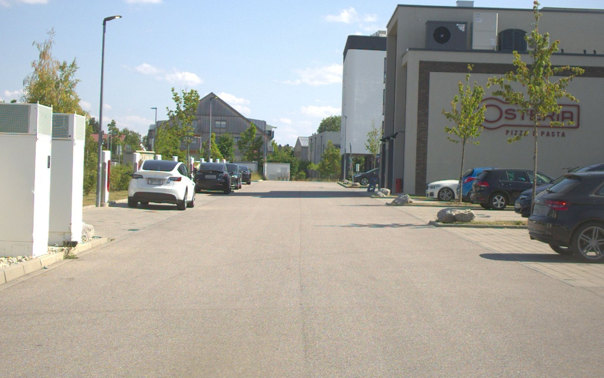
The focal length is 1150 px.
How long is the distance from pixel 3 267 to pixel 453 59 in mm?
41288

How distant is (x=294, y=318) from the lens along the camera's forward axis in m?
11.2

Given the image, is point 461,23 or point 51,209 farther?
point 461,23

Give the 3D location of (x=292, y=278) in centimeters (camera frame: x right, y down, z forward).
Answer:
(-13, 116, 1503)

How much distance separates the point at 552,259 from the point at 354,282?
5118 mm

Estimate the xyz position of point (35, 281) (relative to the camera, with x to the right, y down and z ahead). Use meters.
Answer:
(-3.43, 1.19, 14.79)

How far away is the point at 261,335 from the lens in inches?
399

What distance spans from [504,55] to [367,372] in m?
47.1

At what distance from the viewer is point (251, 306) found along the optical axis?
12.1m

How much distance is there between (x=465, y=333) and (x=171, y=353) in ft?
9.01

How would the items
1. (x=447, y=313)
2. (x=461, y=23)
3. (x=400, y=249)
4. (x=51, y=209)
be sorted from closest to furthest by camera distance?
(x=447, y=313)
(x=51, y=209)
(x=400, y=249)
(x=461, y=23)

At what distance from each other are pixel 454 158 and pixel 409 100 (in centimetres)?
492

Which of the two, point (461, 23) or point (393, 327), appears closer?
point (393, 327)

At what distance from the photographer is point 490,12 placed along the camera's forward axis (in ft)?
184

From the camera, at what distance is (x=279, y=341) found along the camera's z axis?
9.78m

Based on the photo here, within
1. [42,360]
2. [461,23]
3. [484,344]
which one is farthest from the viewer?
[461,23]

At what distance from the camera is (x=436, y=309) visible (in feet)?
39.3

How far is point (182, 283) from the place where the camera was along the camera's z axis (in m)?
14.5

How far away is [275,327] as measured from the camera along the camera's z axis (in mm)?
10685

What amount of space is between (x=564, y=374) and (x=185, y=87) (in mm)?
57615

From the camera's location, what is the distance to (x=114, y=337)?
33.3ft

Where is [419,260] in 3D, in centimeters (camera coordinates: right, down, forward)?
(184, 111, 1792)

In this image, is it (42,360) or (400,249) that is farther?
(400,249)
